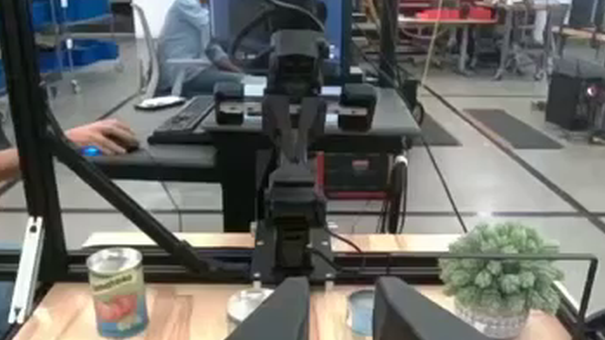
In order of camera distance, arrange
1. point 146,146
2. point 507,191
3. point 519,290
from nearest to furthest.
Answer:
point 519,290
point 146,146
point 507,191

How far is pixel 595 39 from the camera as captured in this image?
15.095ft

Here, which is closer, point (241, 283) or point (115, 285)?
point (115, 285)

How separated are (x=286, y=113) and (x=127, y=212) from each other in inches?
12.88

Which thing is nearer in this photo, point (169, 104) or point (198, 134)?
point (198, 134)

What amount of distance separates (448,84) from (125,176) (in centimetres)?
450.7

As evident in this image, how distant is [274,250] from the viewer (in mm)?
851

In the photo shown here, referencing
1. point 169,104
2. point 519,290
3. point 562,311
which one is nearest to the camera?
point 519,290

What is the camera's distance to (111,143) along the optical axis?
4.058ft

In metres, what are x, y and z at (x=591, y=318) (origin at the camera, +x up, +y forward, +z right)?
(-0.189, 0.709, 0.368)

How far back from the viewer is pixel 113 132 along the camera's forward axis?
124.0cm

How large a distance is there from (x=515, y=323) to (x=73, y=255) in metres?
0.658

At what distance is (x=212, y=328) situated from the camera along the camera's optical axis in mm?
731

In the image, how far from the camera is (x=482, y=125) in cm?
508.3

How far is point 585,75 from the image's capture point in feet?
15.506

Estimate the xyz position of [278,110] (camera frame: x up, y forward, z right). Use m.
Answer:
(0.067, 0.643, -0.028)

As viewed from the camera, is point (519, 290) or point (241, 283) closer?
point (519, 290)

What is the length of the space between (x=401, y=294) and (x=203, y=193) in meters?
1.283

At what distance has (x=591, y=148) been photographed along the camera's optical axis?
4.604 metres

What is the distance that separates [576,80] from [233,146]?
437.2cm

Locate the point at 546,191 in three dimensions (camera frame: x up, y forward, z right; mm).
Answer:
(-146, 3688, 1588)

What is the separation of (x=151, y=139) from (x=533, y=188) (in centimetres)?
309.1

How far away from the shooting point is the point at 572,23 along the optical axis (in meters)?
4.745
